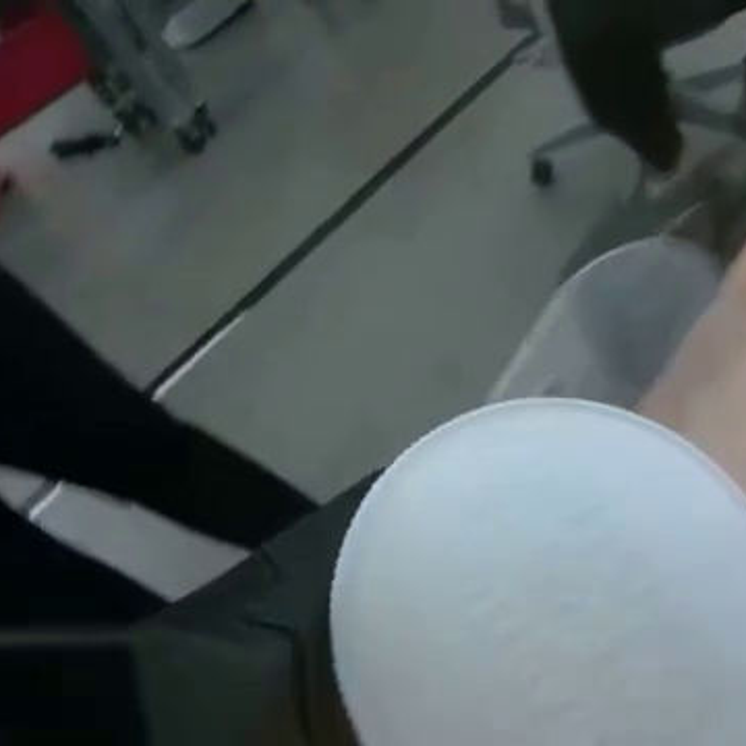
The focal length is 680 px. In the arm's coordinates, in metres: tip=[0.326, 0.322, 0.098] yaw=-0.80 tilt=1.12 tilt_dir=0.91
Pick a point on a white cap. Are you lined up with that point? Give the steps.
White cap: at (564, 597)
Spot straight below the gripper: (613, 697)
Offset right in the picture ~ 0.008 m, ignoring height (the point only appears left of the landing spot because of the viewpoint)
Offset up in the picture ~ -0.032 m, ignoring height (the point only appears above the landing spot because of the viewpoint)
Picture right, in the arm's axes = (cos(yaw), sin(yaw)) = (cos(-0.80), sin(-0.80)) = (0.697, -0.717)
Picture up, in the arm's axes = (-sin(yaw), cos(yaw)) = (0.717, 0.697)
Move = offset right * picture right + offset up * picture up = 0.008 * (0.697, -0.717) + (-0.032) * (0.717, 0.697) = (-0.017, -0.028) m
Goal = tip + move = (0.326, 0.322) + (-0.017, -0.028) = (0.309, 0.294) m
Length of the move = sqrt((-0.017)**2 + (-0.028)**2) = 0.033 m
Lined up (within 0.02 m)? 0.033 >= 0.02, so no
